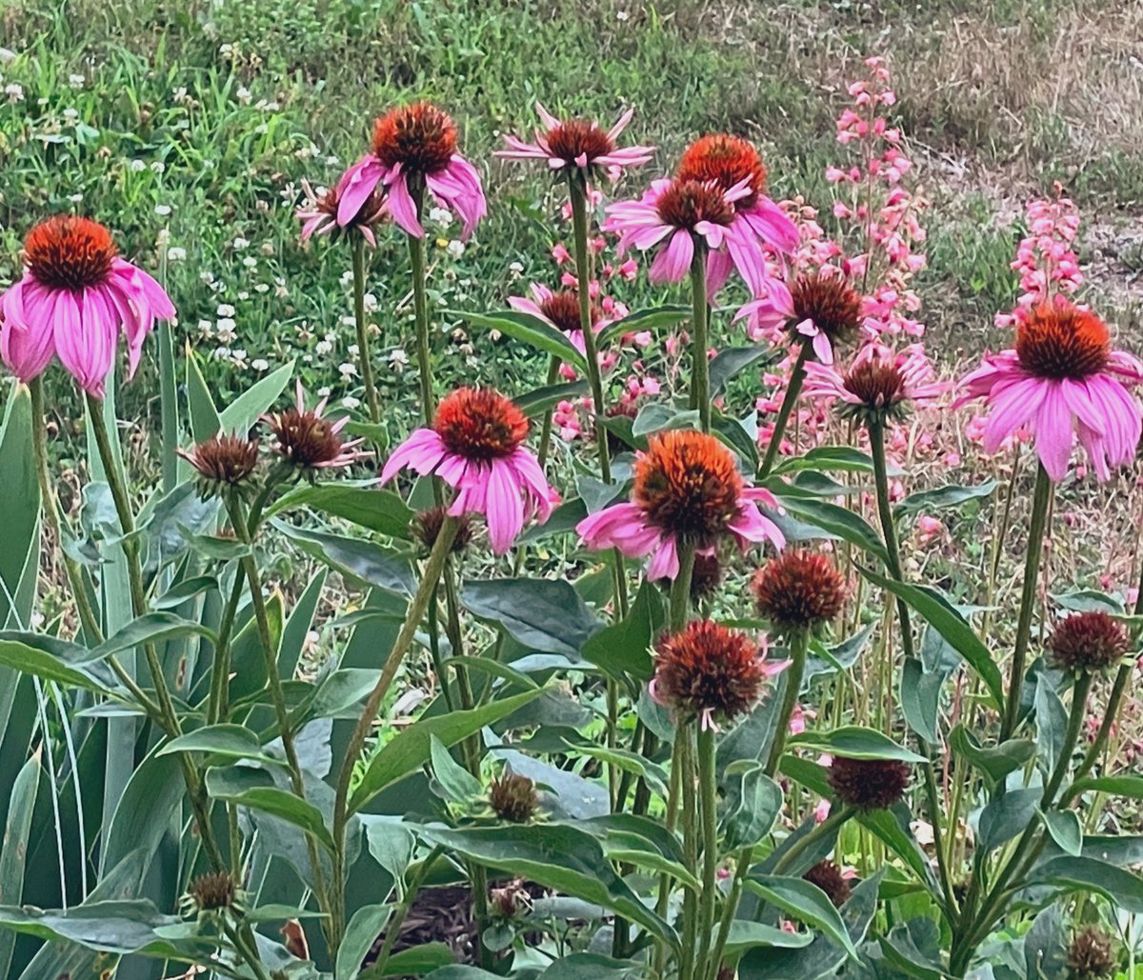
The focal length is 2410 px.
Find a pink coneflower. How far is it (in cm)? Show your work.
Pixel: (681, 505)
Edges: (576, 530), (766, 491)
Apparent span = sqrt((766 - 576)^2 + (530 - 491)^2) = 194 px
True span: about 6.4 cm
Depth = focal length * true span / apparent span = 2410 * 6.4 / 194 = 79.5 cm
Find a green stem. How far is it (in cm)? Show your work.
Pixel: (373, 709)
Edges: (332, 949), (450, 516)
Apparent span = sqrt((450 - 332)^2 + (949 - 516)^2) = 449 px
True span: about 15.5 cm
Depth = focal length * true span / apparent span = 2410 * 15.5 / 449 = 83.2 cm
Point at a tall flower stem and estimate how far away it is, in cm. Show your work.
Pixel: (909, 653)
Edges: (874, 420), (950, 917)
Apparent span = sqrt((950 - 874)^2 + (917 - 420)^2) = 503 px
True span: about 19.2 cm
Depth = focal length * true span / apparent span = 2410 * 19.2 / 503 = 92.0 cm
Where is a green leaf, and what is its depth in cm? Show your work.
Pixel: (553, 865)
Edges: (423, 827), (676, 937)
Apparent span = sqrt((676 - 423)^2 + (937 - 827)^2) = 276 px
True span: about 9.4 cm
Depth = focal length * true span / apparent span = 2410 * 9.4 / 276 = 82.1 cm
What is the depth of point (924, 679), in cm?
92.1
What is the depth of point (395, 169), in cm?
95.1
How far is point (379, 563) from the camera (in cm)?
90.5
